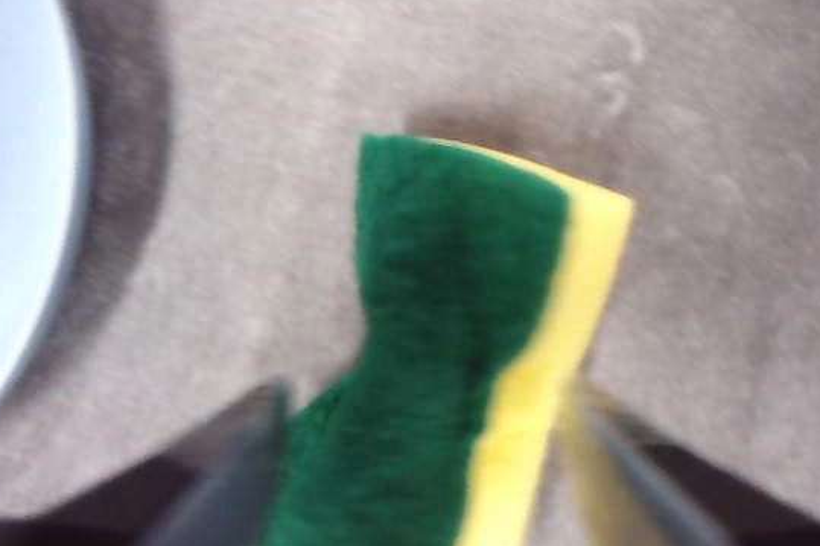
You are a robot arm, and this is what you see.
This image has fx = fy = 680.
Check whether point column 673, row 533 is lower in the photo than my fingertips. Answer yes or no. Yes
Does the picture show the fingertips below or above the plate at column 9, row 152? Below
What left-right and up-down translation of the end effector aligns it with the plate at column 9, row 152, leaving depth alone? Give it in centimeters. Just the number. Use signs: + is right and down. [-11.3, -3.1]
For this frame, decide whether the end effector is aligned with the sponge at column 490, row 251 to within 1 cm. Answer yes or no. No
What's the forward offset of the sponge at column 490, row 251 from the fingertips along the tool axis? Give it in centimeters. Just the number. 2.5
